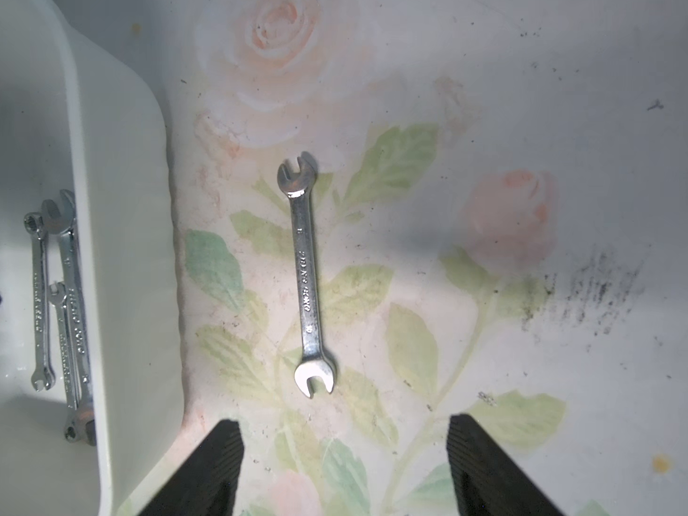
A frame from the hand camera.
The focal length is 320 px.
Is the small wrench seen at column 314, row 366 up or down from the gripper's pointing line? Down.
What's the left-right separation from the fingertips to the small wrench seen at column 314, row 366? 1.1 cm to the left.
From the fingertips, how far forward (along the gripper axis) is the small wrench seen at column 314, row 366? About 6.8 cm.
